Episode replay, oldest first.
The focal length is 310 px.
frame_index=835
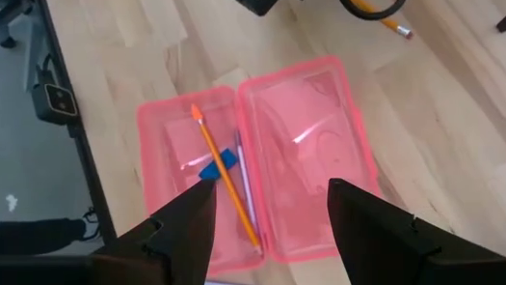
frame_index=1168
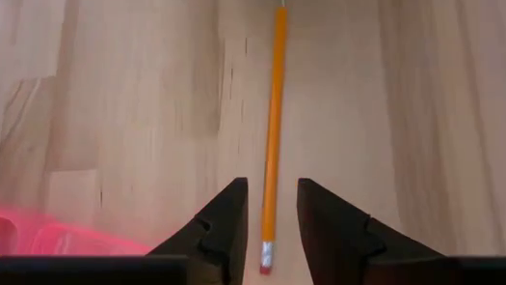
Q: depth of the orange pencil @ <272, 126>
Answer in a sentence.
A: It's about 207 mm away.
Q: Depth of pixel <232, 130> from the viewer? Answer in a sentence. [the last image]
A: The depth is 213 mm.
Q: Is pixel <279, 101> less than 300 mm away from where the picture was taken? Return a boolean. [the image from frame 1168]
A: True
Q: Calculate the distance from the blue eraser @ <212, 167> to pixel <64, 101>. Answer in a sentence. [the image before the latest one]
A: I get 237 mm.
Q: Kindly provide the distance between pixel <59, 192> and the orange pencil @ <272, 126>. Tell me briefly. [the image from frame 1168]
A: 164 mm or so.
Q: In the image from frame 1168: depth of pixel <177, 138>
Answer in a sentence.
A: Pixel <177, 138> sits about 218 mm away.
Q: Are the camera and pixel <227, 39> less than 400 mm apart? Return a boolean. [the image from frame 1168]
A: True
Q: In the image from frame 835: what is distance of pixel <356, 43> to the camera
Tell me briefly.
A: Looks like 378 mm.
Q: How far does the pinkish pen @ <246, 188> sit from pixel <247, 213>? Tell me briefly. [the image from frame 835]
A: 30 mm or so.
